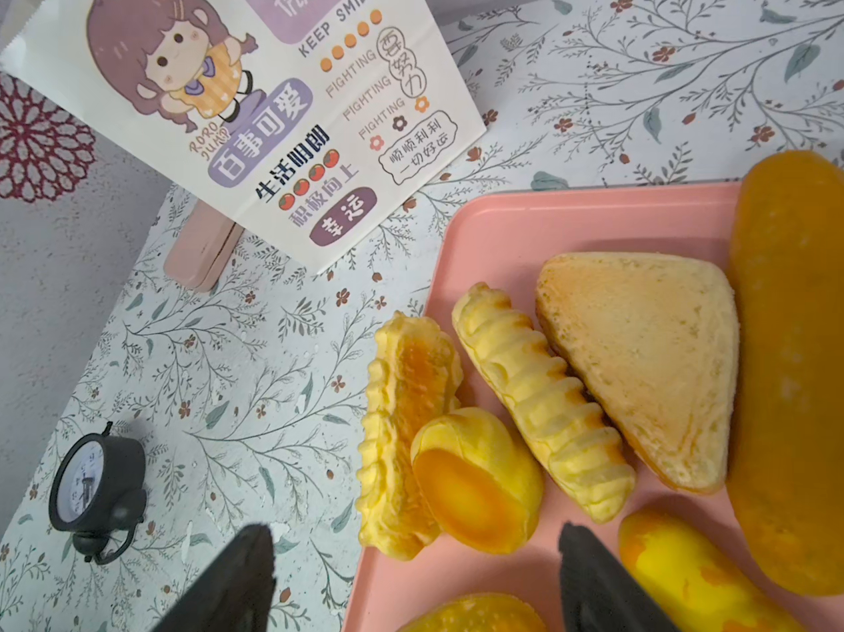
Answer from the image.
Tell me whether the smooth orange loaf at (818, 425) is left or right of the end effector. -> I'd say right.
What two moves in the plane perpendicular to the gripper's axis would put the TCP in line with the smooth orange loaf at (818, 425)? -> You'd move 0.173 m right and 0.044 m down.
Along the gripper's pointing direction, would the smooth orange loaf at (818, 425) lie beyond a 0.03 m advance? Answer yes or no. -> Yes
